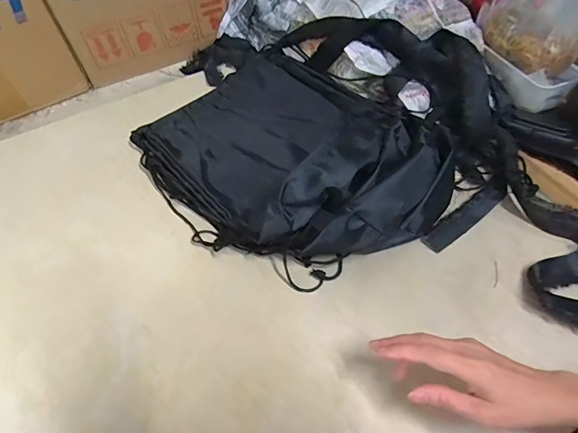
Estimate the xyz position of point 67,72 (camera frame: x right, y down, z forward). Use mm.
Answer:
(-422, -275, 752)

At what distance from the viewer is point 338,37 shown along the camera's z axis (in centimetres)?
63.9

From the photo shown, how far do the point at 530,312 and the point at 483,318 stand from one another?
5.3 centimetres

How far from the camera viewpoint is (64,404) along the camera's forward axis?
16.67 inches

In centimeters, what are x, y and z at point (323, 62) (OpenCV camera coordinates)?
(6.0, -26.1, 67.0)

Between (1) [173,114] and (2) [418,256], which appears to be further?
(1) [173,114]

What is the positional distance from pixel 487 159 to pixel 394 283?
0.790ft

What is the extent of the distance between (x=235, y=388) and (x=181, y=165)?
0.337 meters

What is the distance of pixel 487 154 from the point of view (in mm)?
569

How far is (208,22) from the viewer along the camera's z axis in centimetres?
78.7

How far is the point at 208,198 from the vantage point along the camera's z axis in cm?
56.6

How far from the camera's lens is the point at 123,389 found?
0.426 m

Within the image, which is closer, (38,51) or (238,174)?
(238,174)

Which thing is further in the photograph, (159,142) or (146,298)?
(159,142)

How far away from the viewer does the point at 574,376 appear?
34.8 cm

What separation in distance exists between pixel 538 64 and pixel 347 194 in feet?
1.167

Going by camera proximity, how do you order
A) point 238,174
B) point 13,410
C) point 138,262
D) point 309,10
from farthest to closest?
point 309,10
point 238,174
point 138,262
point 13,410

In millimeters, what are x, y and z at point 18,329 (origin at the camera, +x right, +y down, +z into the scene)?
(-326, 136, 475)

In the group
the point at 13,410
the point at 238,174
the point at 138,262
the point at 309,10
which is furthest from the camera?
the point at 309,10

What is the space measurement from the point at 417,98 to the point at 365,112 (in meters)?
0.081

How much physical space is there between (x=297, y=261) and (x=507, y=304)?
25.3 centimetres

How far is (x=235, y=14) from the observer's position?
0.783 m

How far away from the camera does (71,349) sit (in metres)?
0.456
